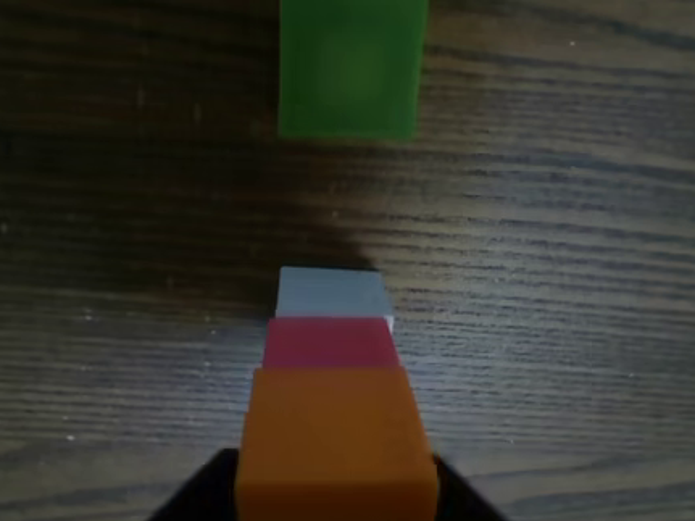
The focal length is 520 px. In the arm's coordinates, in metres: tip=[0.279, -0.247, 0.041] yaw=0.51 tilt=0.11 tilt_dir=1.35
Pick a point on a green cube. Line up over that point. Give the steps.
Green cube: at (350, 39)
Where the gripper would land: (315, 350)
Error right in the picture ≈ 0.004 m
Error up in the picture ≈ 0.076 m
Picture right, in the arm's axes = (cos(yaw), sin(yaw)) = (cos(0.51), sin(0.51)) = (0.873, 0.488)
Picture up, in the arm's axes = (-sin(yaw), cos(yaw)) = (-0.488, 0.873)
Move = error right · picture right + error up · picture up = 0.004 · (0.873, 0.488) + 0.076 · (-0.488, 0.873) = (-0.034, 0.068) m
Goal = tip + move = (0.279, -0.247) + (-0.034, 0.068) = (0.245, -0.179) m
Length of the move = √((-0.034)² + 0.068²) = 0.076 m
Lined up before the move (within 0.02 m)? 0.076 ≥ 0.02, so no
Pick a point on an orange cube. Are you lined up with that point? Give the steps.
Orange cube: at (336, 470)
Where the gripper would land: (315, 350)
Error right in the picture ≈ 0.000 m
Error up in the picture ≈ 0.022 m (measured in the arm's xy plane; from this camera angle, the point appears below the landing spot)
Picture right, in the arm's axes = (cos(yaw), sin(yaw)) = (cos(0.51), sin(0.51)) = (0.873, 0.488)
Picture up, in the arm's axes = (-sin(yaw), cos(yaw)) = (-0.488, 0.873)
Move = error right · picture right + error up · picture up = 0.000 · (0.873, 0.488) + 0.022 · (-0.488, 0.873) = (-0.011, 0.019) m
Goal = tip + move = (0.279, -0.247) + (-0.011, 0.019) = (0.268, -0.228) m
Length of the move = √((-0.011)² + 0.019²) = 0.022 m
Lined up (within 0.02 m)? 0.022 ≥ 0.02, so no
